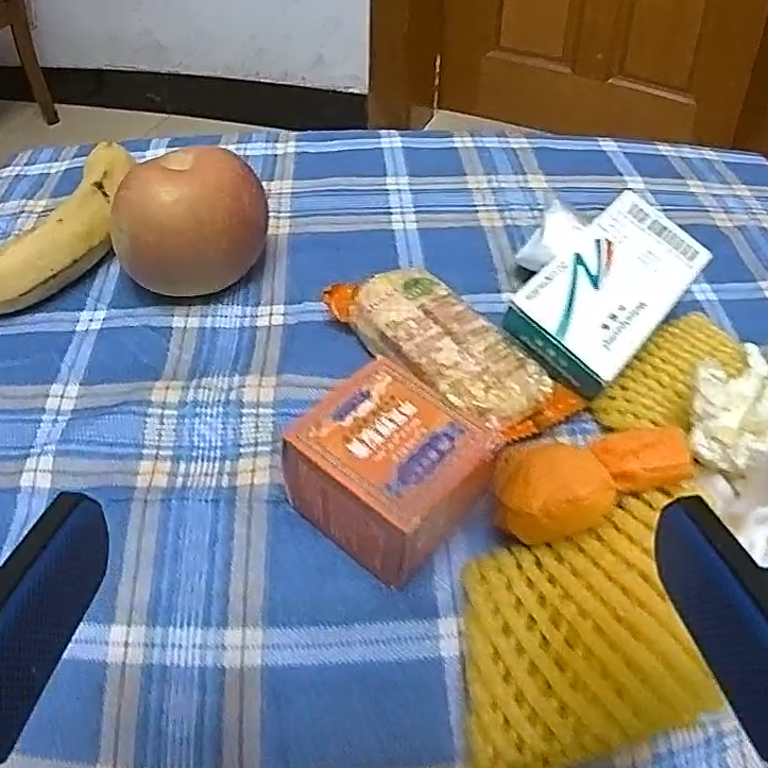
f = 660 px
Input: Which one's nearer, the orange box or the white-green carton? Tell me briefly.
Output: The orange box is closer to the camera.
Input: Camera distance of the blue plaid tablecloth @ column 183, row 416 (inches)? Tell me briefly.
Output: Its depth is about 9.4 inches.
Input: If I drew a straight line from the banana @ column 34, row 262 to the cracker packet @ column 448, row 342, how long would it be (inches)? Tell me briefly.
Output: roughly 7.5 inches
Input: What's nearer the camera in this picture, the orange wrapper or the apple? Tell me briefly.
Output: The orange wrapper is nearer the lens.
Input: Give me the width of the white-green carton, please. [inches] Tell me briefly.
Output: The white-green carton: about 1.9 inches.
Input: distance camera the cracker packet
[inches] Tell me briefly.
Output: The camera is 9.8 inches from the cracker packet.
